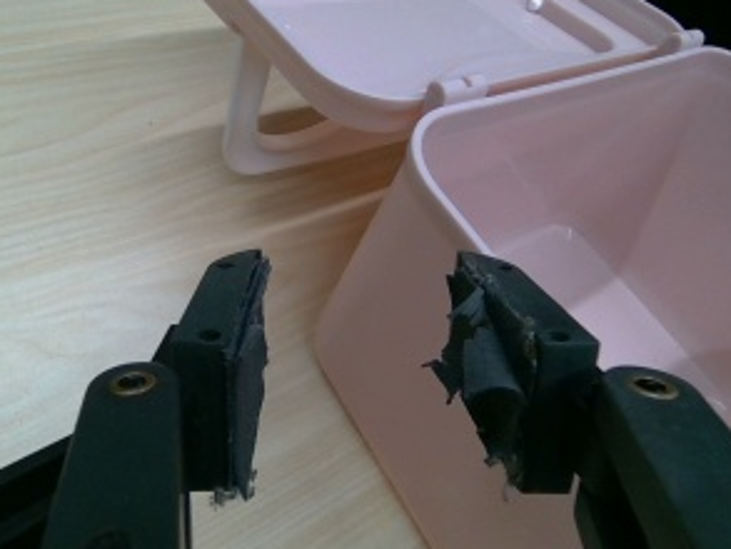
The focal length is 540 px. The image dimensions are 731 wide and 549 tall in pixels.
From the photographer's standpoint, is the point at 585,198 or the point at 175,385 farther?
the point at 585,198

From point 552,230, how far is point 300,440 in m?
0.21

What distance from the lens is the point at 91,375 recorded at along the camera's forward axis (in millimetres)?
210

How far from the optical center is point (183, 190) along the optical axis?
0.900 feet

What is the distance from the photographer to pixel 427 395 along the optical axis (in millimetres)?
186

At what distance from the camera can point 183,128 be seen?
0.30 m

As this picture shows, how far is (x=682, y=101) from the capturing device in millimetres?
278

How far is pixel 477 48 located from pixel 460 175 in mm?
92

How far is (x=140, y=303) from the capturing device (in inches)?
9.21

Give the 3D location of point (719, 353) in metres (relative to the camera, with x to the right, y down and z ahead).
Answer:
(0.193, 0.043, 0.315)

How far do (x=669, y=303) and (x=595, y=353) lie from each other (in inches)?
11.34

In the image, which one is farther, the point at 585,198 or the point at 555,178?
the point at 585,198

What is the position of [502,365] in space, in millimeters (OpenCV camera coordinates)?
(20, 14, 84)

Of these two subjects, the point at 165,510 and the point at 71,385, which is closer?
the point at 165,510

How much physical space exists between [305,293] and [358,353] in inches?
2.47

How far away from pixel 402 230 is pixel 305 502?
0.391ft

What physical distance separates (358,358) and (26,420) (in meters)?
0.13

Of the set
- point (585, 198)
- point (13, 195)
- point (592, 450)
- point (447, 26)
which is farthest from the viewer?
point (585, 198)

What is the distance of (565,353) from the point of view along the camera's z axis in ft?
0.25

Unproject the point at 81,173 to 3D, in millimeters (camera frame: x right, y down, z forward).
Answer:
(-143, -51, 258)

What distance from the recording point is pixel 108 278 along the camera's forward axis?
0.23 metres

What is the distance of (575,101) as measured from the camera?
0.22 meters

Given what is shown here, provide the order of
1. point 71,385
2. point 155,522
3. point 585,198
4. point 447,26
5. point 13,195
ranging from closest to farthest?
point 155,522
point 71,385
point 13,195
point 447,26
point 585,198
